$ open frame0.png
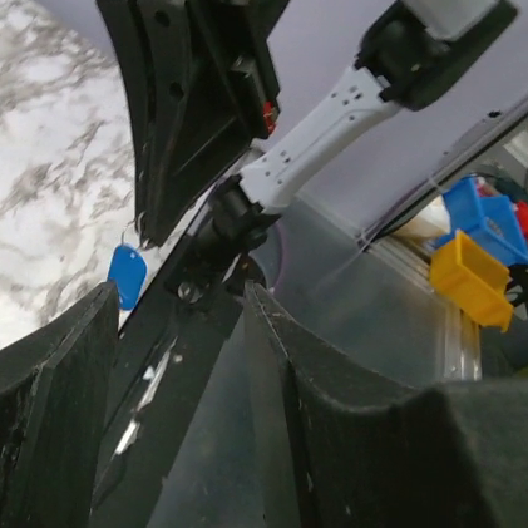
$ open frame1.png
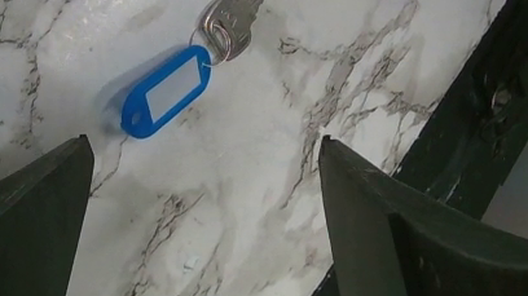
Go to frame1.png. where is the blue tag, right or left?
left
